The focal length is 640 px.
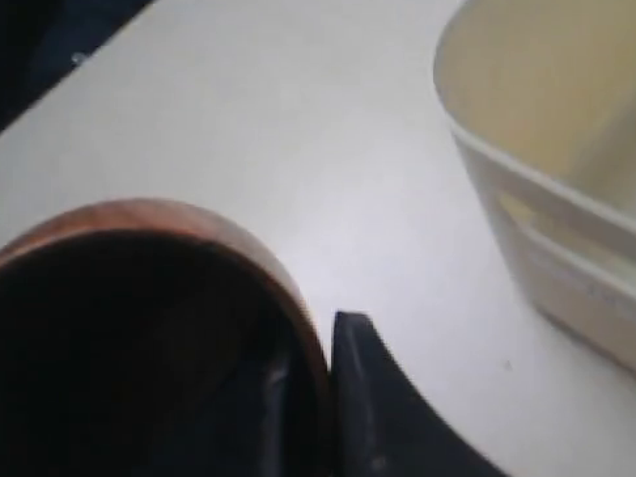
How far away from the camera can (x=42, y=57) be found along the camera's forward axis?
687 millimetres

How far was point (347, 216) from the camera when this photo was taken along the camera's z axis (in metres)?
0.417

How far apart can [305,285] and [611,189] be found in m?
0.183

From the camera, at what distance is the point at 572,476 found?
29.7 cm

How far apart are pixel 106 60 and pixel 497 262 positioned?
1.484 ft

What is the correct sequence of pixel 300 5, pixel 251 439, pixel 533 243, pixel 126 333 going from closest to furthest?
pixel 251 439 < pixel 126 333 < pixel 533 243 < pixel 300 5

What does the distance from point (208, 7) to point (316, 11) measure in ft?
0.421

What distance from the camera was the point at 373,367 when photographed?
96 mm

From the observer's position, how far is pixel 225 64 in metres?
0.552

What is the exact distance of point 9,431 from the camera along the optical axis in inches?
5.05

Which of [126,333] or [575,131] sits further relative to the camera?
[575,131]

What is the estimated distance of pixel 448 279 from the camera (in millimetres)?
366

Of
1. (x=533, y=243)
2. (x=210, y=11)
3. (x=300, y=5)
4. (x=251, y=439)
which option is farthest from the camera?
(x=210, y=11)

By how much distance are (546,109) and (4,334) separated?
0.917ft

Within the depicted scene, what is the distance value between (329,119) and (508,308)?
0.197m

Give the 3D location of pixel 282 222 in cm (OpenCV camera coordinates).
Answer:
(-2.4, -1.1, 43.5)

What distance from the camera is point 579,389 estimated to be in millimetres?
313

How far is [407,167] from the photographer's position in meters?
0.418

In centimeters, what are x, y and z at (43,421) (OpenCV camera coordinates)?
(-5.6, 3.7, 13.6)

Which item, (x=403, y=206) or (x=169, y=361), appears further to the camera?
(x=403, y=206)

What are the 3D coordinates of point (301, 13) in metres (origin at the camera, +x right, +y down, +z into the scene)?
(-0.014, -0.195, 0.549)

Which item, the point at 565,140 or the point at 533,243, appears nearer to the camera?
the point at 533,243

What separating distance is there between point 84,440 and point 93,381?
0.039 feet
